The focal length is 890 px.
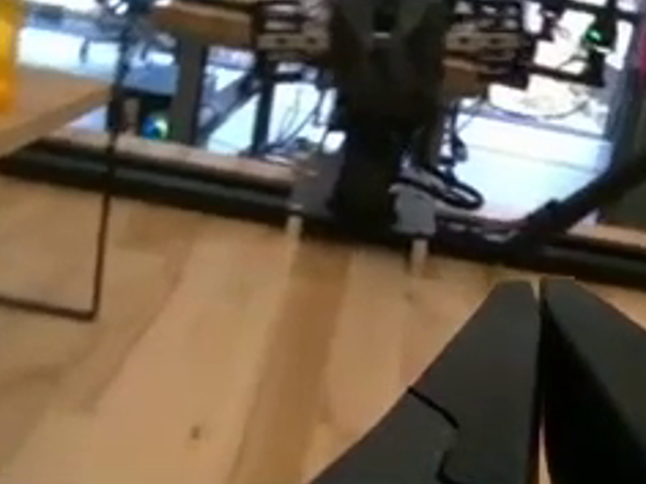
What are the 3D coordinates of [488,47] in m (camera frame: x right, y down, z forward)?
(0.117, -0.136, 0.604)

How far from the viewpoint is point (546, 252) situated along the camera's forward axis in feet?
2.526

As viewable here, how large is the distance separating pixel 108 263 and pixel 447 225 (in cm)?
28.9

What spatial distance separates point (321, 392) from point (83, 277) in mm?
195

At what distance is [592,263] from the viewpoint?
76.3 cm

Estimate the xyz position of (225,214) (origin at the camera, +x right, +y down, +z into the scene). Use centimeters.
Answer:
(-7.9, -2.5, 77.8)

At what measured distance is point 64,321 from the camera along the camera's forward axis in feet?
1.835

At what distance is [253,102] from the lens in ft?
9.967

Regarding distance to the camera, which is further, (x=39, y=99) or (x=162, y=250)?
(x=162, y=250)

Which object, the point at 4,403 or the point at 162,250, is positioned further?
the point at 162,250

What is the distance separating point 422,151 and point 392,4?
216 mm

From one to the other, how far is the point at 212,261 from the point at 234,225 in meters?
0.083

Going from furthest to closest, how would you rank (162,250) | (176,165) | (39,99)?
(176,165), (162,250), (39,99)

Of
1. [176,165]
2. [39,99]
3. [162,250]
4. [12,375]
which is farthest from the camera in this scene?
[176,165]

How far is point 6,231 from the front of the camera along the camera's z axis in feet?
2.206

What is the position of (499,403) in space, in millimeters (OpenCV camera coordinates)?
(14, 13, 72)

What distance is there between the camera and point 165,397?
496mm

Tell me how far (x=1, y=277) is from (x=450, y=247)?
1.168 feet

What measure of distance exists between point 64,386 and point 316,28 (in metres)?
0.274

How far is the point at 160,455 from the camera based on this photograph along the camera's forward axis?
44.7cm

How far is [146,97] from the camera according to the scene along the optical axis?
2836 millimetres

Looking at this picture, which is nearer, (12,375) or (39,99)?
(39,99)

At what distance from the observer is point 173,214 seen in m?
0.766
